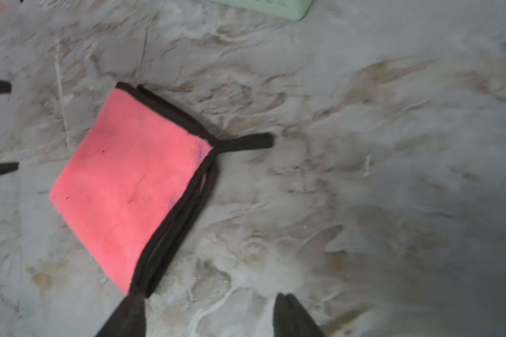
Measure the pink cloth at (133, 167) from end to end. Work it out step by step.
Real span ≈ 13.9 cm
Edge pixels: (85, 246), (164, 118)
Span in the image = sqrt((164 - 85)^2 + (246 - 118)^2) = 150 px
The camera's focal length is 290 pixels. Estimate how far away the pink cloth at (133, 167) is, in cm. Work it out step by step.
Distance = focal length * real span / span in the image = 290 * 13.9 / 150 = 26.9 cm
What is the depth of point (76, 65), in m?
0.41
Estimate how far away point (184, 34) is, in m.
0.34
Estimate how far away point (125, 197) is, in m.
0.28
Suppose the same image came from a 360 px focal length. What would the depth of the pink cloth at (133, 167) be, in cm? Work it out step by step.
Distance = focal length * real span / span in the image = 360 * 13.9 / 150 = 33.4 cm
